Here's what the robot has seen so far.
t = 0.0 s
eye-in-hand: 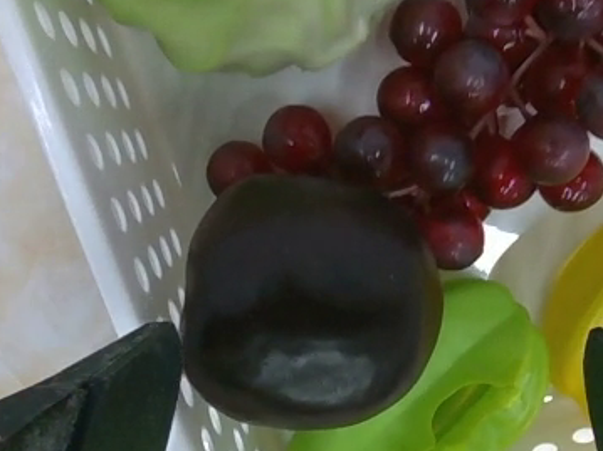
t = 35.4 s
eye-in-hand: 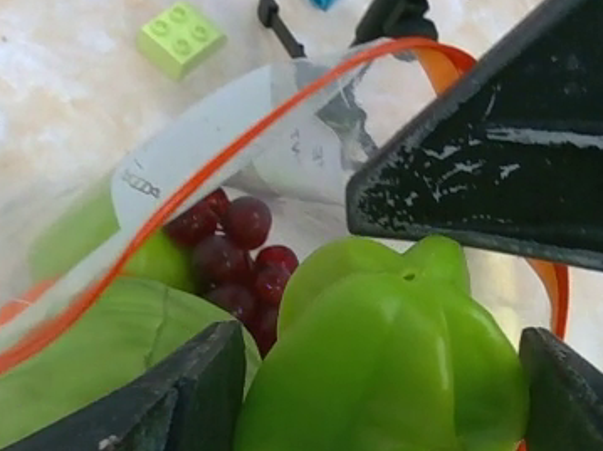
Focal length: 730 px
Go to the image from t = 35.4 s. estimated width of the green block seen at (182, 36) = 1.7 inches
